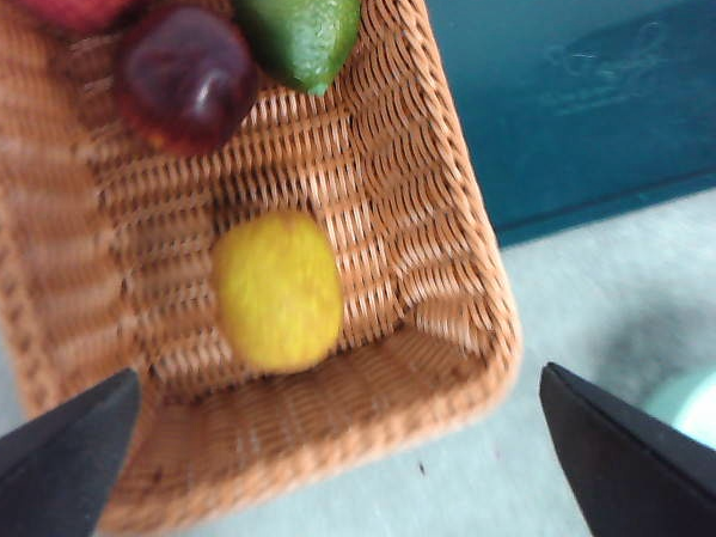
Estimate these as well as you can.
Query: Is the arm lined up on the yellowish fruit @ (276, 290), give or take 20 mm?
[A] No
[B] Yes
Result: [A]
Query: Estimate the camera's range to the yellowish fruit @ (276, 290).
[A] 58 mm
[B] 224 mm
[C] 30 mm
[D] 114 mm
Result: [B]
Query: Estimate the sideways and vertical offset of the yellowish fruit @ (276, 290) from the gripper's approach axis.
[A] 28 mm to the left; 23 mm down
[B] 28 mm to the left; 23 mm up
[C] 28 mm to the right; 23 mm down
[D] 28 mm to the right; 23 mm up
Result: [A]
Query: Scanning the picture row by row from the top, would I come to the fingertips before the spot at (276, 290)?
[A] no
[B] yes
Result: [A]
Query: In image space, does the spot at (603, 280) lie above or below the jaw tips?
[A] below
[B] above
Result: [B]
